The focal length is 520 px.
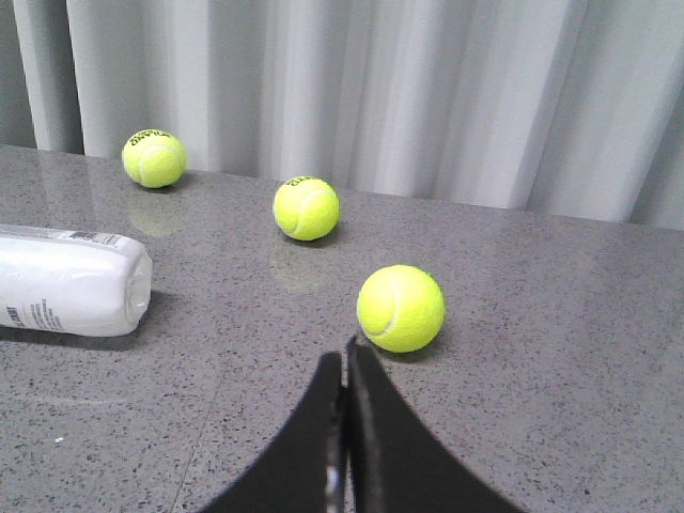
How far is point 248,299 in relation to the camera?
450mm

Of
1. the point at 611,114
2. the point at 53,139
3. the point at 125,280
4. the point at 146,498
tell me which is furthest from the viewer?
the point at 53,139

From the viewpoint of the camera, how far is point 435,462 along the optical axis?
72 millimetres

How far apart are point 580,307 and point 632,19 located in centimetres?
33.9

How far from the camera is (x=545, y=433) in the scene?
0.356 metres

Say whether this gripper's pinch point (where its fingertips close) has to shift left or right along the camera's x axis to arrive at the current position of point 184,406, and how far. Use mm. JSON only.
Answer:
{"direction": "left", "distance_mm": 102}

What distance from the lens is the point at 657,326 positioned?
48.5cm

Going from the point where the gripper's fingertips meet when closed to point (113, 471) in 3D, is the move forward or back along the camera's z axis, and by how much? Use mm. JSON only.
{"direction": "forward", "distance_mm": 179}

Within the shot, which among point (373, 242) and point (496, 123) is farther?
point (496, 123)

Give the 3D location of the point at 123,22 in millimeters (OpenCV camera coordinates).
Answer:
(-255, -262, 629)

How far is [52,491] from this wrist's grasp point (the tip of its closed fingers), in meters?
0.248

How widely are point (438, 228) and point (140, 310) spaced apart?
13.95 inches

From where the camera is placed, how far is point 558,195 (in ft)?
2.325

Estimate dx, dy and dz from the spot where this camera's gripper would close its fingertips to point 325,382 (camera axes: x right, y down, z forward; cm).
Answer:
(-0.5, -0.7, -2.0)

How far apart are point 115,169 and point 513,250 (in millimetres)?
486

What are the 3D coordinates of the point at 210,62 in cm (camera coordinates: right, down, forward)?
(-15.0, -21.2, 61.8)

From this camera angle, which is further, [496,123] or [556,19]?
[496,123]

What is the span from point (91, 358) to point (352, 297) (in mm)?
212

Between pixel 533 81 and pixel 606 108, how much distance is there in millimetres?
104

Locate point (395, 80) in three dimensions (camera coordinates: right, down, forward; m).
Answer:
(0.069, -0.196, 0.633)

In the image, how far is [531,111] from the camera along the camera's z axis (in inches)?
24.74

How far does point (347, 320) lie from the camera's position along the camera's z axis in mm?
440

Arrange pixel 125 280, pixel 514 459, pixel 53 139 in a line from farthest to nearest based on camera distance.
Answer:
pixel 53 139
pixel 125 280
pixel 514 459

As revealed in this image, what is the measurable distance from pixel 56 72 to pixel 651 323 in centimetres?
71.8

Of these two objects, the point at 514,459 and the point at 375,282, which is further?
the point at 375,282

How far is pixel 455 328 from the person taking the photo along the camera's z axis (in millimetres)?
446

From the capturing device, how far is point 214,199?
615mm
